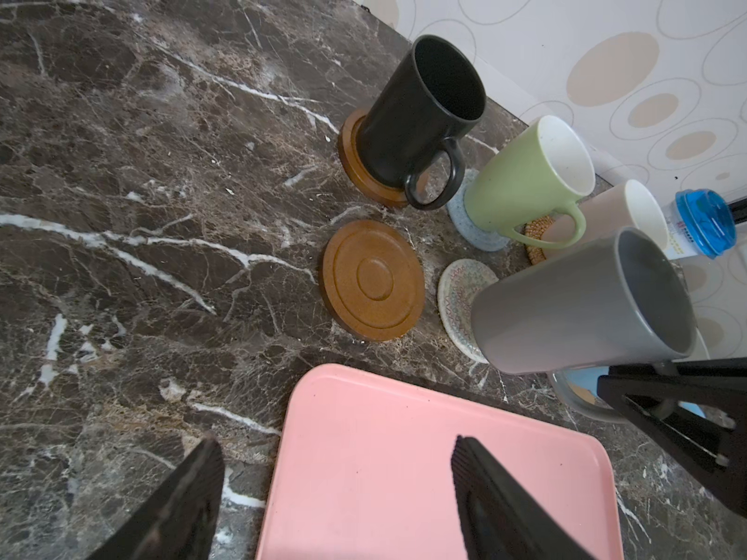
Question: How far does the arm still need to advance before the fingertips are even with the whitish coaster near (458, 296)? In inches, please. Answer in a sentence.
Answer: To be level with the whitish coaster, the gripper must still advance 9.0 inches.

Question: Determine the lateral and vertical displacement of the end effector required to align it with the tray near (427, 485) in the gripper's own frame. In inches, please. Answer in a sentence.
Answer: Aligning the claw with the tray near (427, 485) in the gripper frame takes 3.0 inches to the right and 6.9 inches down.

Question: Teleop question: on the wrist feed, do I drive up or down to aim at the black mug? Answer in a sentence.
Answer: In my own camera frame, to point at the black mug I have to go up.

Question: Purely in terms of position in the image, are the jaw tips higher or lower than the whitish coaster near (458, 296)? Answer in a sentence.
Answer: In the image, the jaw tips appear lower than the whitish coaster near (458, 296).

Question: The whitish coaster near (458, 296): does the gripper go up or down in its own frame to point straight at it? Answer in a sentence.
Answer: To aim directly at the whitish coaster near (458, 296), the end effector must shift, in its own frame, down.

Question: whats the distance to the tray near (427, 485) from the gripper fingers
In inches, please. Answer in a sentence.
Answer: Distance from the claw tips to the tray is estimated at 8.5 inches.

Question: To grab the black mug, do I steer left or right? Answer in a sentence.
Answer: The black mug lies to the gripper's right.

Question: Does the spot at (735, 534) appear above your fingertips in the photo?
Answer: No.

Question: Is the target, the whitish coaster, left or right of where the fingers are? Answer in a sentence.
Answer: Relative to the gripper, the whitish coaster is on the right.

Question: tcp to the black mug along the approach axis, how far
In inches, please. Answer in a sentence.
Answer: Measured along the approach axis, the fingertips are short of the black mug by 8.8 inches.

